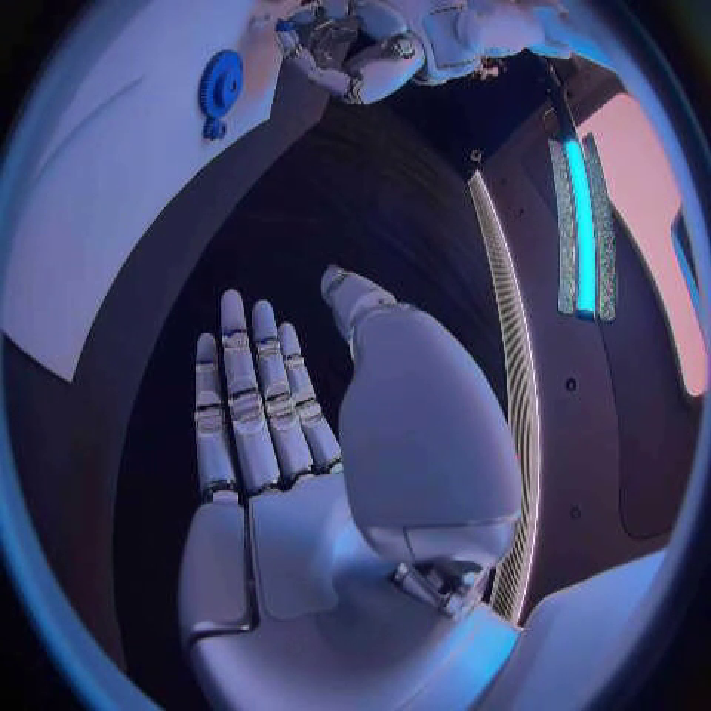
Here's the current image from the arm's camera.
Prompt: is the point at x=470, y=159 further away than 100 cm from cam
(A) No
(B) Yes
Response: (B) Yes

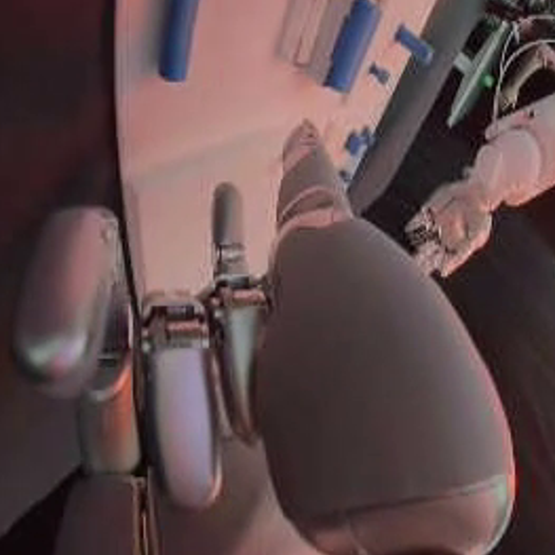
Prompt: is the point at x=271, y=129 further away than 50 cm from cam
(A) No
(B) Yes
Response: (A) No

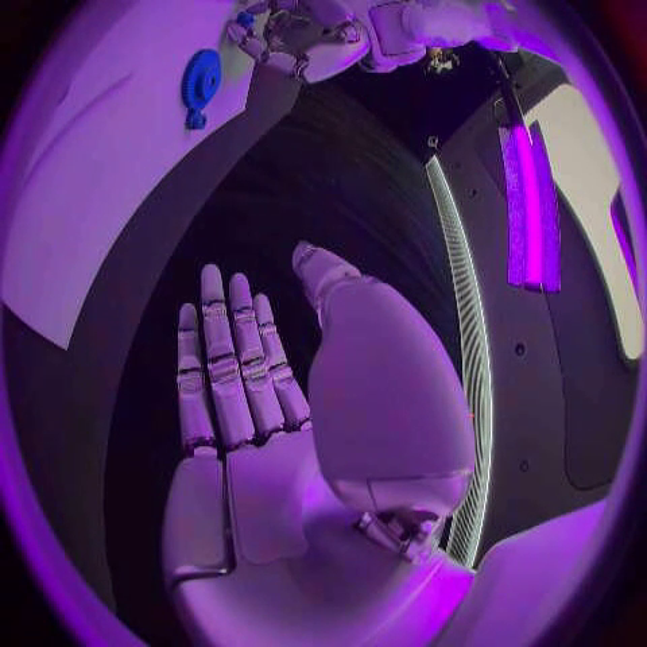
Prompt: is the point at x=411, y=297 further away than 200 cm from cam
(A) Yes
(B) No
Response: (B) No

